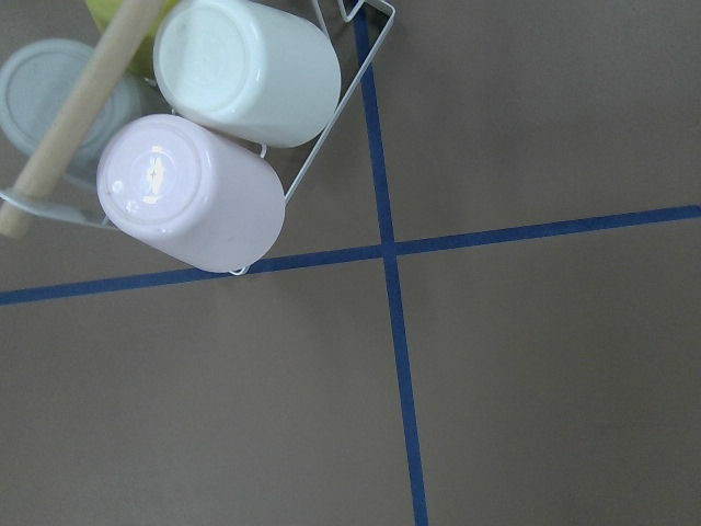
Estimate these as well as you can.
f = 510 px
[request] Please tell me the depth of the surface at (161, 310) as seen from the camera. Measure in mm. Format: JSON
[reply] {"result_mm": 388}
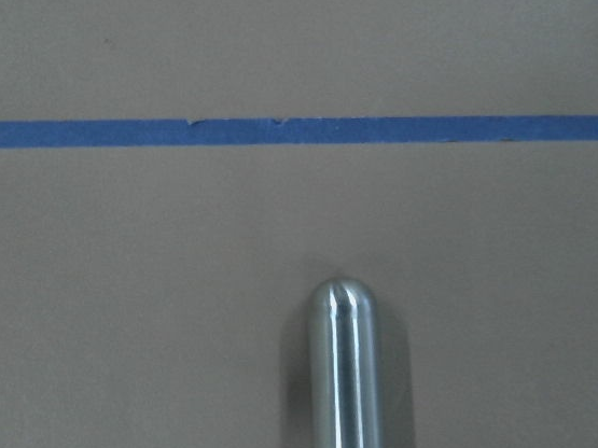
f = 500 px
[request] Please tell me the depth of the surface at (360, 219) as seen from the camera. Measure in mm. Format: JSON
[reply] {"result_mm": 189}
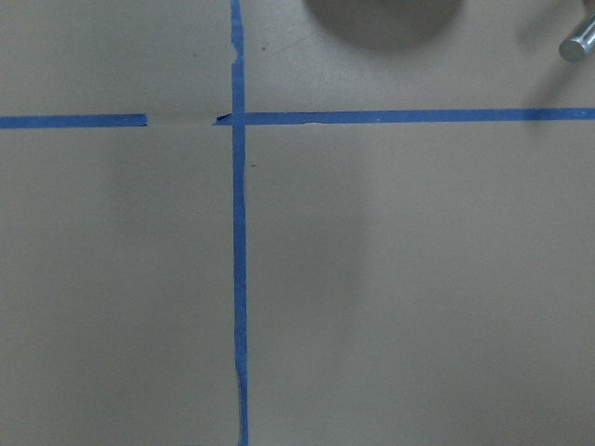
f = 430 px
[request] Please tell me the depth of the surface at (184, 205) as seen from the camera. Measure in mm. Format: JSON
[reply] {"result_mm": 337}
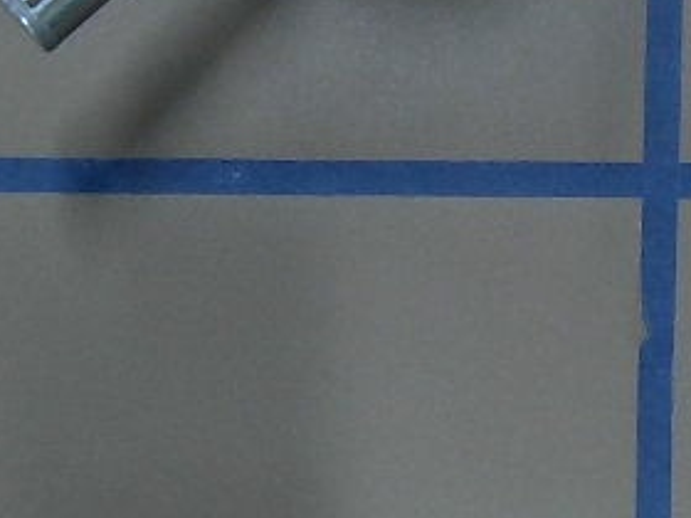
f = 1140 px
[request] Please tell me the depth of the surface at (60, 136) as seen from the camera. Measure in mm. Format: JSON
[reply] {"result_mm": 327}
